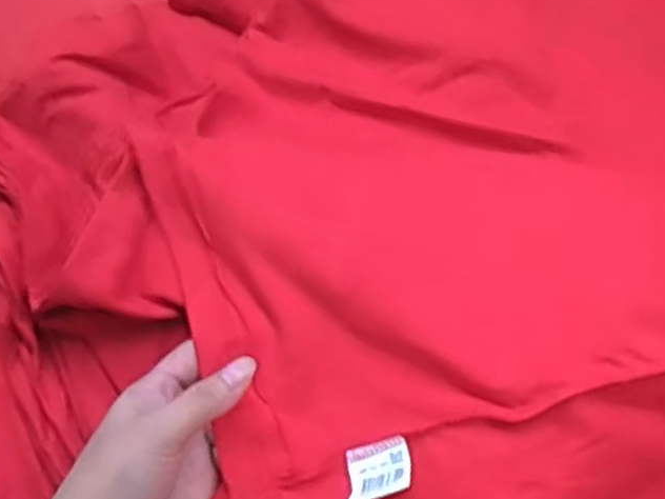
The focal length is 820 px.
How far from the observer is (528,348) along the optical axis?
396mm

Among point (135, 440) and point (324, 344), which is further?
point (324, 344)

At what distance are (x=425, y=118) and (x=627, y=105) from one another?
126 millimetres

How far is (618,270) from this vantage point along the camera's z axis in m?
0.38

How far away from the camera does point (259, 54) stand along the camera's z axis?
22.03 inches

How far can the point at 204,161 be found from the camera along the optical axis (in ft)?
1.56

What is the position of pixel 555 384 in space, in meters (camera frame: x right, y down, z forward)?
(0.107, 0.065, 0.383)

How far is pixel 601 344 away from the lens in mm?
377

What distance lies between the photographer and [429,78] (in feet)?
1.72

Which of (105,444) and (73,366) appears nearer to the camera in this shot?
(105,444)

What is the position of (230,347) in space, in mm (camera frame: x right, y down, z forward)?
(-53, 53, 440)

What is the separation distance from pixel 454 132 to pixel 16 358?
29.7cm

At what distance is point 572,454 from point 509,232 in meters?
0.12

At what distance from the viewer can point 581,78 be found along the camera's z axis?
0.51m

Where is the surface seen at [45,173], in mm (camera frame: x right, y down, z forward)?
(-179, -48, 527)

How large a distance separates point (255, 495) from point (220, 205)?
0.515 ft

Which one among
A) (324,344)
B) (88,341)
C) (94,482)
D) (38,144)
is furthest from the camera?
(38,144)

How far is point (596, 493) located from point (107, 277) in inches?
10.99

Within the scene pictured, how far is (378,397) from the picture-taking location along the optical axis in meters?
0.42

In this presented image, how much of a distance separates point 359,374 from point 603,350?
0.408 ft

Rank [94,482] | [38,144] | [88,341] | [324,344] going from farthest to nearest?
[38,144] → [88,341] → [324,344] → [94,482]

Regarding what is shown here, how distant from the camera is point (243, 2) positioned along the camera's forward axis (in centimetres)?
57.2

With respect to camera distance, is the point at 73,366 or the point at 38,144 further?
the point at 38,144
